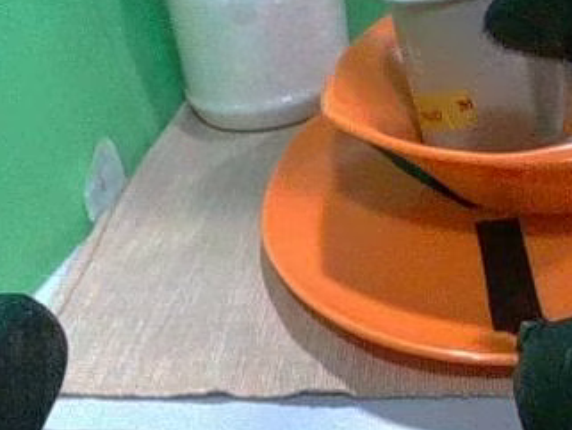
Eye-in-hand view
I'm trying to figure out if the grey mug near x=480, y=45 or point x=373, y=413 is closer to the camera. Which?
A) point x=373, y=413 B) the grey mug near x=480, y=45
A)
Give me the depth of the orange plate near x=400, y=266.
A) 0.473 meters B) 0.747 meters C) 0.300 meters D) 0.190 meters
C)
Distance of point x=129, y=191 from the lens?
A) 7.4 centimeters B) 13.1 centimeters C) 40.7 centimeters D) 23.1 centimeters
C)
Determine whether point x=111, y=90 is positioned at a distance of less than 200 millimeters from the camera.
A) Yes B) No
B)
